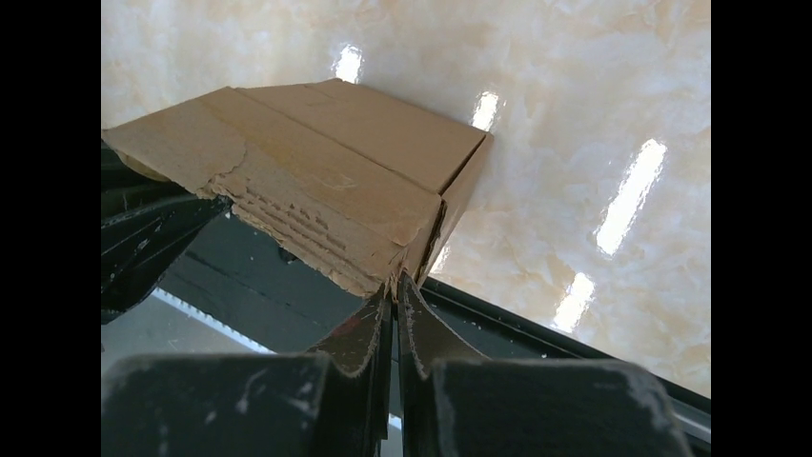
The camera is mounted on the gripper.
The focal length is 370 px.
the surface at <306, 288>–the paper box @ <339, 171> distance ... 204 millimeters
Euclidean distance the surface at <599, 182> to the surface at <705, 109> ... 65 millimeters
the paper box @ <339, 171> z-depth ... 143 millimeters
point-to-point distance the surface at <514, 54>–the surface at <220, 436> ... 251 millimeters
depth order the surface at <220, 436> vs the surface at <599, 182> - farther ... the surface at <599, 182>
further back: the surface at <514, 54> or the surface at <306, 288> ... the surface at <306, 288>
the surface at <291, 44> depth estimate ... 274 millimeters
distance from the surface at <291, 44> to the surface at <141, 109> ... 170 millimeters
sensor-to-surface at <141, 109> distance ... 336 millimeters
